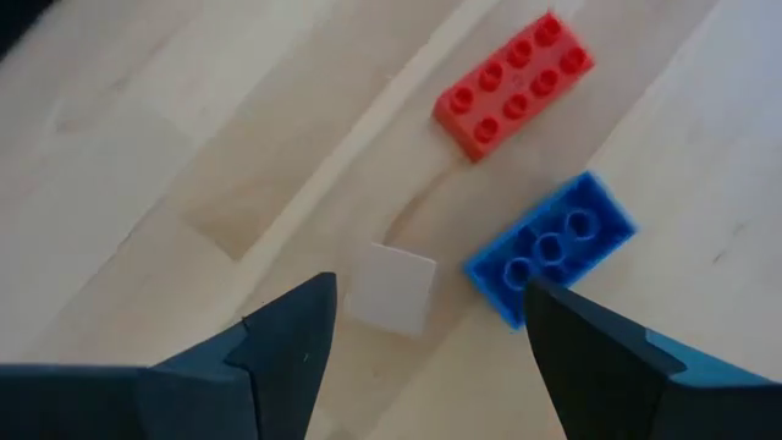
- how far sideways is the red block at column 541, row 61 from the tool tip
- Right: 5.1 cm.
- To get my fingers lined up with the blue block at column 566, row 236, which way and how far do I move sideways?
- Right: 6.0 cm.
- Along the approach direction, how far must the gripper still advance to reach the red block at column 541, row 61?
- 8.2 cm.
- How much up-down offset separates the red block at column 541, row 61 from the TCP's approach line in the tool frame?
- Up: 6.3 cm.
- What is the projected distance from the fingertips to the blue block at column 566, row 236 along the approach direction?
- 5.5 cm.
